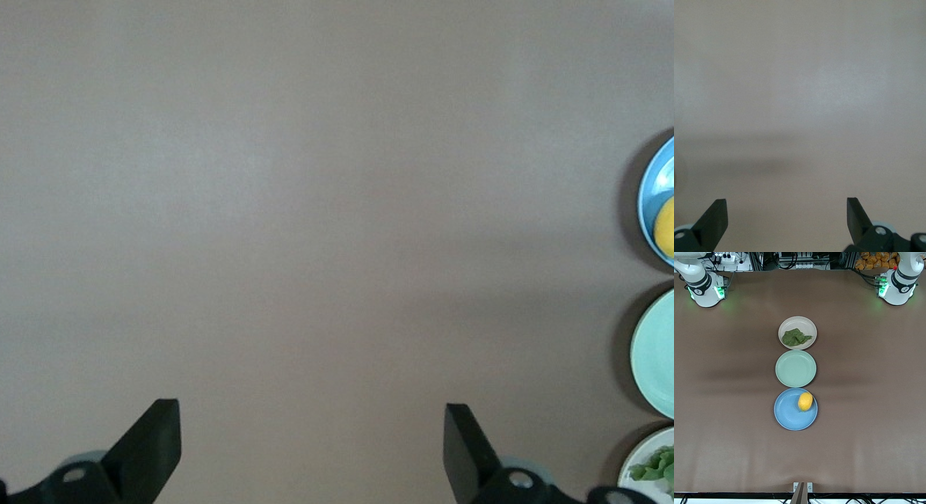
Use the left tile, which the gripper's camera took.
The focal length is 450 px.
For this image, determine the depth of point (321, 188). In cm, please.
Close to 58.7 centimetres.
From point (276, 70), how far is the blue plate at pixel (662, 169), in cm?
50.7 centimetres
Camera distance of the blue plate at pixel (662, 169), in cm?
Approximately 56.3 centimetres.
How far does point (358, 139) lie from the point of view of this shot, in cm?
Point (358, 139) sits about 57.8 centimetres away.
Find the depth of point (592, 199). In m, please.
Looks like 0.578 metres.
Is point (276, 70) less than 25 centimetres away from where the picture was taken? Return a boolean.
false
